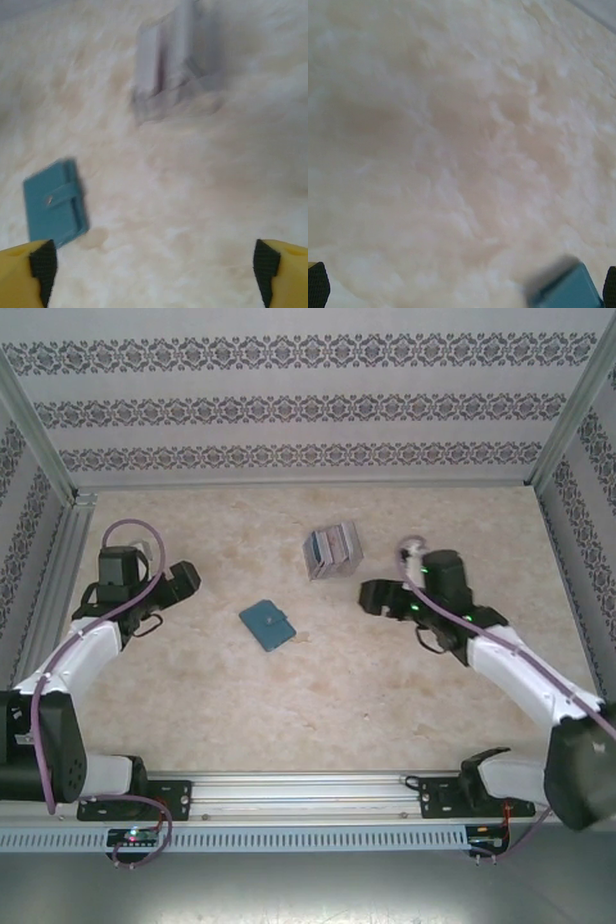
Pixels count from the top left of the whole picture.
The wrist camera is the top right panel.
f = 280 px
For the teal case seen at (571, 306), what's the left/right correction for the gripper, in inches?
3.5 right
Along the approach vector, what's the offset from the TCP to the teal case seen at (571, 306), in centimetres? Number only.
9.7
